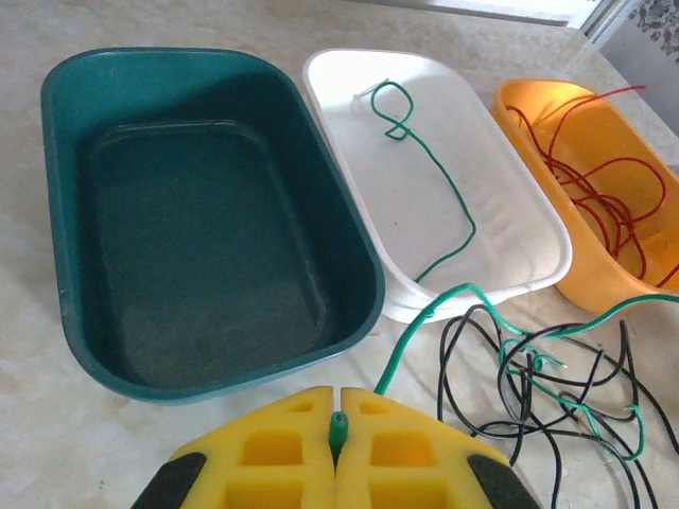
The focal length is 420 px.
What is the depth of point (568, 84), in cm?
43.7
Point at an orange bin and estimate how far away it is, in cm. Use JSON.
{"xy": [595, 137], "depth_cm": 45.1}
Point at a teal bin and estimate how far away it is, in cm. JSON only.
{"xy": [218, 262], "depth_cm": 28.7}
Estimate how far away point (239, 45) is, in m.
0.425
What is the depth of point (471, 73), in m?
0.525
